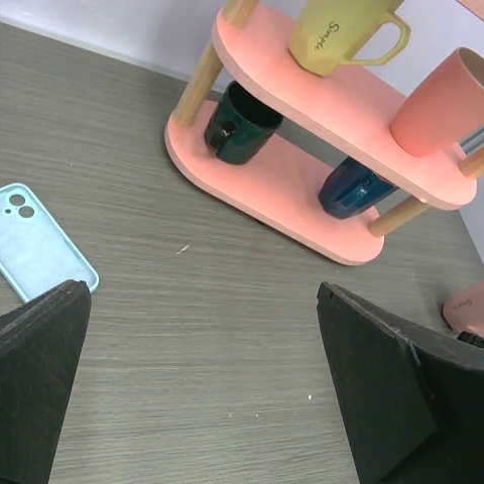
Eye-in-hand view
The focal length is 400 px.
The arm's lateral step to align the jaws with the light blue case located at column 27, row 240 is 19.1 cm left.
The forward offset of the light blue case from the gripper's fingertips along the tool axis is 19.1 cm.
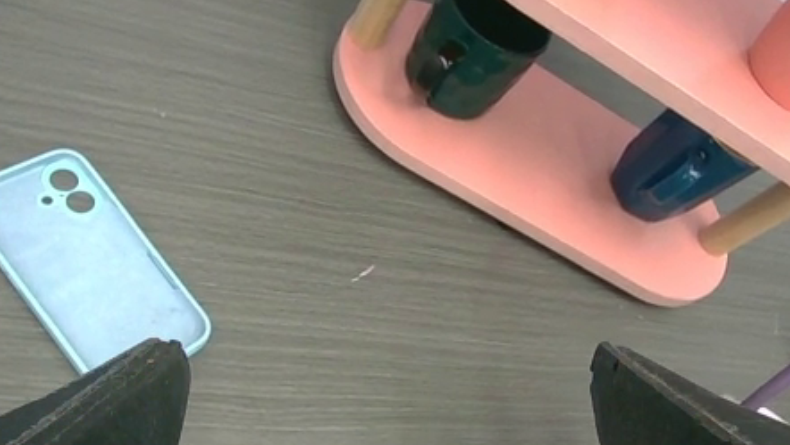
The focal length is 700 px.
The arm's lateral step to align the jaws with the phone case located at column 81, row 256 is 18.3 cm left.
The forward offset of the phone case from the gripper's fingertips along the tool axis is 18.9 cm.
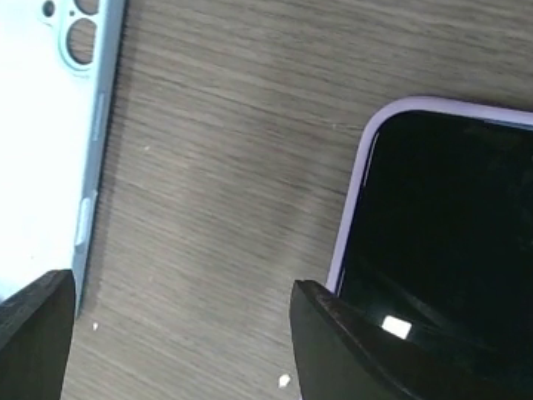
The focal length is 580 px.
The arm's lateral step to align the jaws with the lilac case located at column 354, row 208 is 5.0 cm right.
The forward offset of the lilac case located at column 354, row 208 from the gripper's fingertips along the tool axis is 3.0 cm.
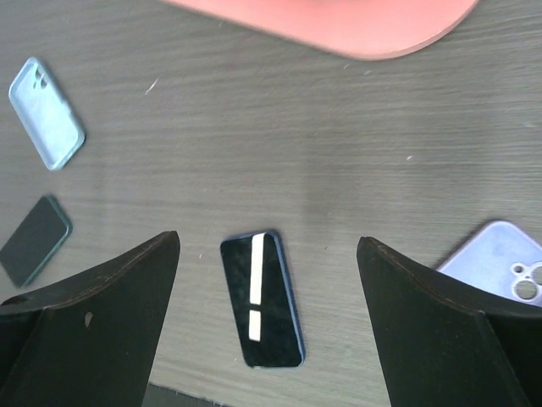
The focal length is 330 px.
The arm's lateral step to align the jaws with the lavender case located at column 495, row 267 is 19.6 cm right.
The forward offset of the phone located at column 261, row 299 from the gripper's fingertips along the tool axis is 6.7 cm.
